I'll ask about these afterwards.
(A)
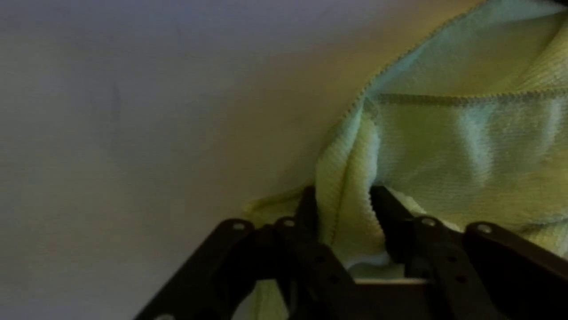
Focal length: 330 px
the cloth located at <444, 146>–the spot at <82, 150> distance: 170 millimeters
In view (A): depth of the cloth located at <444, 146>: 159 millimeters
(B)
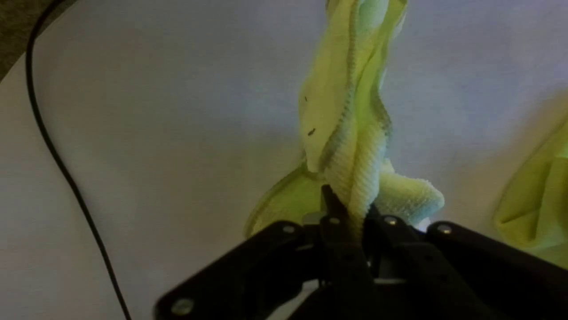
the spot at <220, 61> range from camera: 368 millimeters
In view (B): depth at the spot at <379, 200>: 159 millimeters
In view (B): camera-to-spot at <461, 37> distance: 348 millimeters
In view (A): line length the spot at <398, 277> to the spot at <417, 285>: 60 millimeters
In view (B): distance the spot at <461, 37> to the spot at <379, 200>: 282 millimeters
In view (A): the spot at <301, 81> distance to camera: 156 millimeters
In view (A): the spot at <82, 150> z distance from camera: 149 millimeters
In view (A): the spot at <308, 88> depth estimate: 157 millimeters
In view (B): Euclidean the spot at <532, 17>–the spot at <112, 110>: 475 millimeters
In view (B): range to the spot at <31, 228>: 447 millimeters
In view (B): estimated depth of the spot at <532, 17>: 340 millimeters
